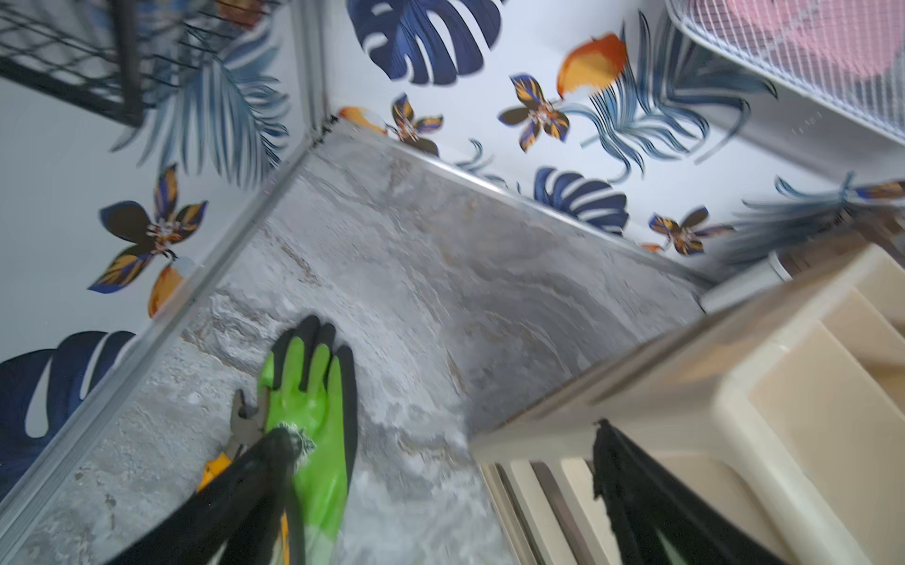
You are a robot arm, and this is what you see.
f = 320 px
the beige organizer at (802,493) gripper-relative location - 121mm to the right, 24mm down, 1mm forward
